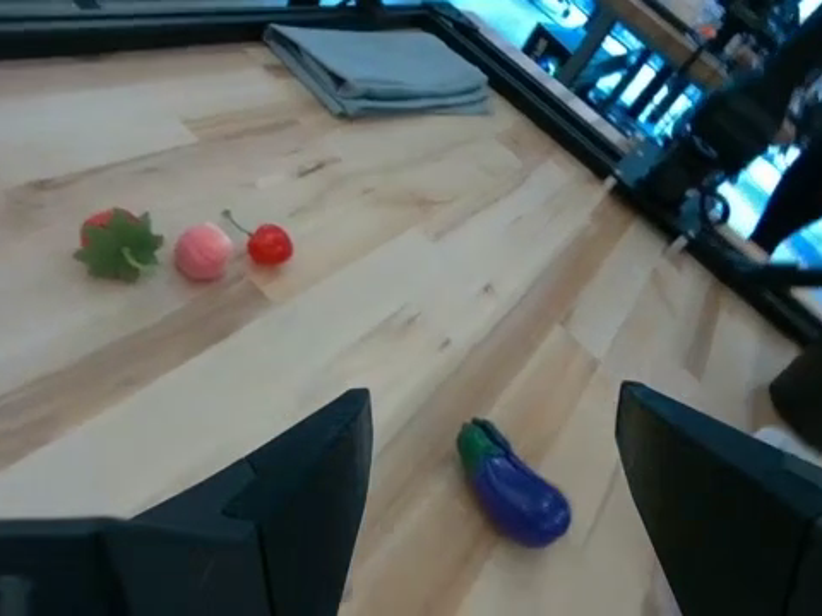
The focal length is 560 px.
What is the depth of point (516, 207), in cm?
52.4
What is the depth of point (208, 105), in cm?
39.9
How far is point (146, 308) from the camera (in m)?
0.276
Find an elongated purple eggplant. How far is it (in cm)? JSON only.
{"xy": [528, 510], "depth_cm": 27.7}
